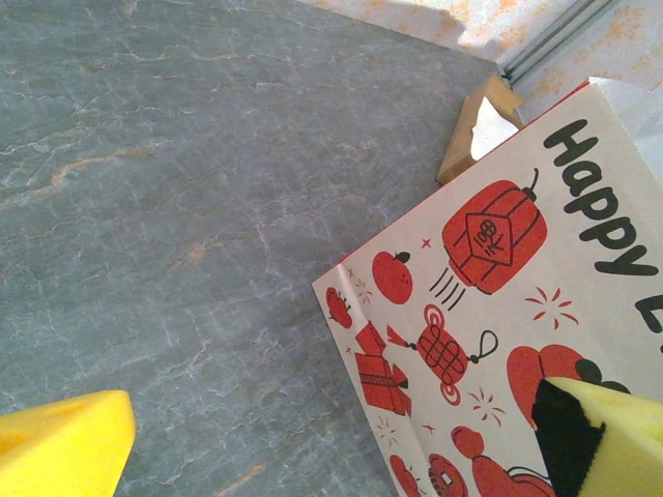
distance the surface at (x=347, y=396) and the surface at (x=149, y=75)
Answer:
339 mm
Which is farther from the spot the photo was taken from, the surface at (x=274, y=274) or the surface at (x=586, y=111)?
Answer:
the surface at (x=274, y=274)
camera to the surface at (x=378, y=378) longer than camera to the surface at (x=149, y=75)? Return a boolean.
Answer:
false
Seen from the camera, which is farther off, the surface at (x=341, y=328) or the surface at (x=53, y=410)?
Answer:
the surface at (x=341, y=328)
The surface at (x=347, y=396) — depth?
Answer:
345 mm
